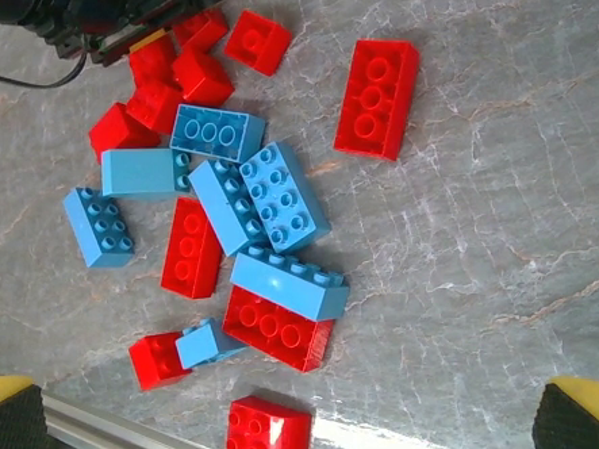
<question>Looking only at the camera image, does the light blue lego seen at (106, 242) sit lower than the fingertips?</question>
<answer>no</answer>
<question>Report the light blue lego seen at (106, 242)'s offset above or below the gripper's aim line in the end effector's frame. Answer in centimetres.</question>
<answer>12.6 cm down</answer>
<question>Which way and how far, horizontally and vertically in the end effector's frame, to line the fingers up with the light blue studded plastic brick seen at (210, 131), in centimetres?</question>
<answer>5.3 cm to the left, then 4.3 cm down</answer>
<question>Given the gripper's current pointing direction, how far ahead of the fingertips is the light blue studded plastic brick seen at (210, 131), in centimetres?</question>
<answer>27.7 cm</answer>
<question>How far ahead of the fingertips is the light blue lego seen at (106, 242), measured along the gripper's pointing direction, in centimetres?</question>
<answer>26.9 cm</answer>
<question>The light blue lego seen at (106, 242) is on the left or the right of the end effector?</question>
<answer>left</answer>
